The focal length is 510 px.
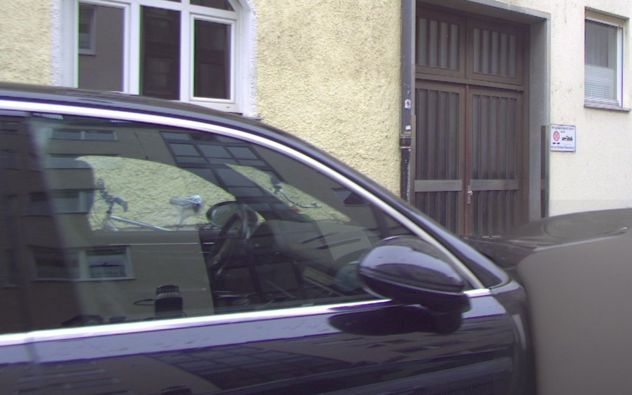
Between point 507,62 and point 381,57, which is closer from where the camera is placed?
point 381,57

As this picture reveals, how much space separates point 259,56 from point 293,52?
0.39m

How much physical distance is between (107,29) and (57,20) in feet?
19.5

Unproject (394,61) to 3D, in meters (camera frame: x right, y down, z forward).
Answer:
(0.96, -1.59, 6.03)

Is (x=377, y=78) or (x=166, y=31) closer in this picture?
(x=377, y=78)

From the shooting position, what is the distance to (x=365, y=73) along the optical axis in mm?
5904

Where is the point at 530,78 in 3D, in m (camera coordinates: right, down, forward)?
(3.30, -1.75, 7.41)

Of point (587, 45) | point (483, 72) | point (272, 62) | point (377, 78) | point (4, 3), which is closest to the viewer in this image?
point (4, 3)

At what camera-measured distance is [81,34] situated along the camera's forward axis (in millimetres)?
10084

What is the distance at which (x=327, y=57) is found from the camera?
18.7ft

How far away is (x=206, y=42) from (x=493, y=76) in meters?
6.38

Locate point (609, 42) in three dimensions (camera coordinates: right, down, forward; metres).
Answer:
(5.20, -2.62, 8.35)

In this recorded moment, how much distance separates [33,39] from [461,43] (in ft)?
16.9

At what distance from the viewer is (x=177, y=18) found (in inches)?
207

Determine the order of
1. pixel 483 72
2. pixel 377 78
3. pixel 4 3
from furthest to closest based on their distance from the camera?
pixel 483 72 > pixel 377 78 > pixel 4 3

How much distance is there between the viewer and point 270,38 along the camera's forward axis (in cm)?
543

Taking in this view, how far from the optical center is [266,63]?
17.8ft

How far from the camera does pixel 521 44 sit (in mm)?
7479

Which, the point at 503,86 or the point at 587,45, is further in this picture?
the point at 587,45

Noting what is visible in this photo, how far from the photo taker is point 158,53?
1066 cm

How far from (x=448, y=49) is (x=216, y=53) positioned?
17.3ft

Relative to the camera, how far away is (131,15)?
5.07 m

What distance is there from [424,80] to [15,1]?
4556 mm
